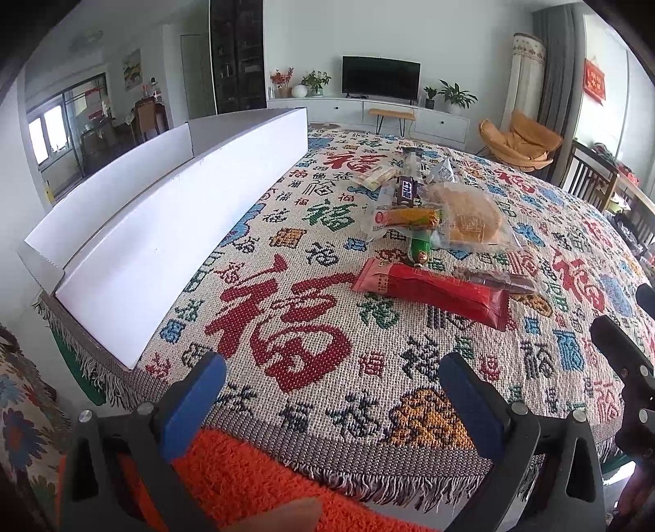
The small green candy seen at (421, 247) to the long red pack seen at (434, 291), how far?
A. 3.5 cm B. 6.1 cm C. 2.0 cm D. 10.6 cm
B

Which is the more distant of the small grey bag seen at (443, 171) and the thin brown bar seen at (497, 279)?
A. the small grey bag B. the thin brown bar
A

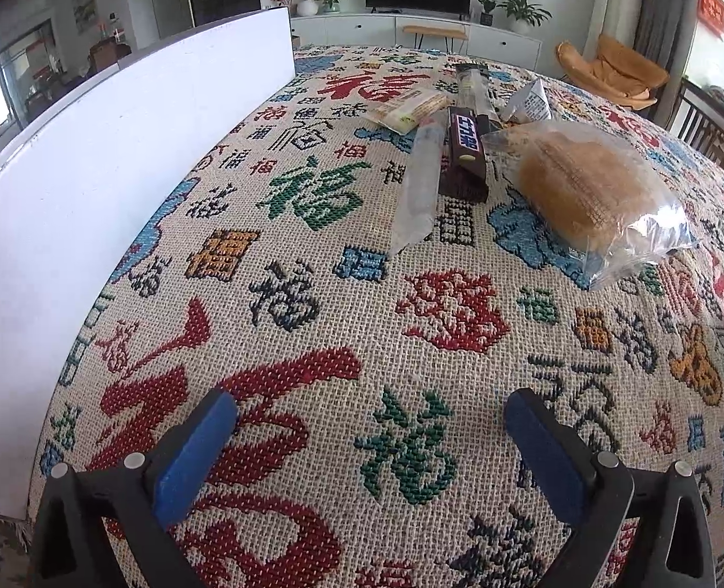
The dark stick pack seen at (473, 83) to the brown chocolate bar seen at (465, 149), how far?
A. 4.8 cm B. 8.6 cm C. 2.6 cm D. 15.6 cm
D

Which is the more distant of pixel (330, 369) and the small silver pouch seen at (529, 105)?
A. pixel (330, 369) B. the small silver pouch seen at (529, 105)
B

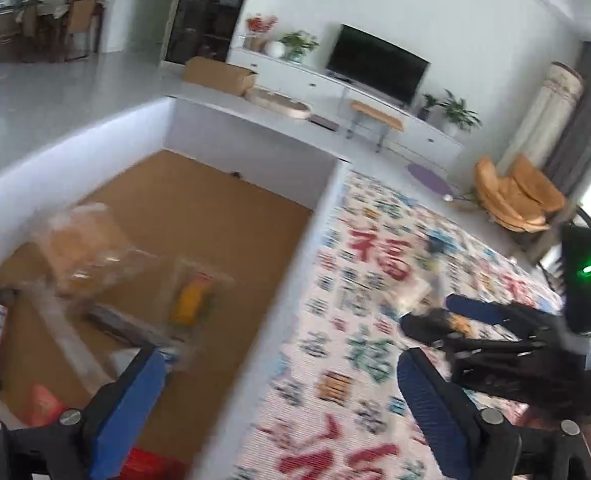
Pixel (485, 133) to the box seen at (317, 222), how far?
A. 526.9 cm B. 305.0 cm C. 102.2 cm D. 176.6 cm
B

Which is the more distant of pixel (463, 31) and the box seen at (317, 222)?
A. the box seen at (317, 222) B. pixel (463, 31)
B

